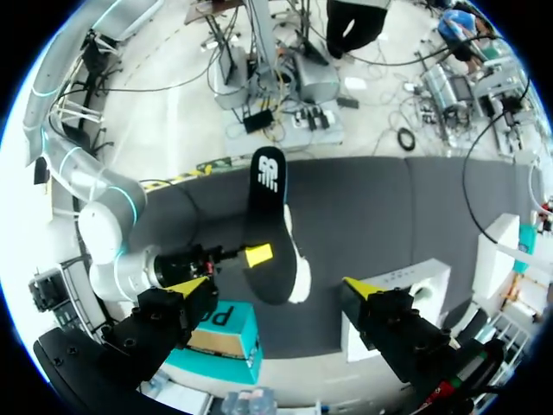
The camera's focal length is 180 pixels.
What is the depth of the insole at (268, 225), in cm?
27.0
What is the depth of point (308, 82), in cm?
84.6
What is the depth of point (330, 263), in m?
0.50
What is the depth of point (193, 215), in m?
0.52
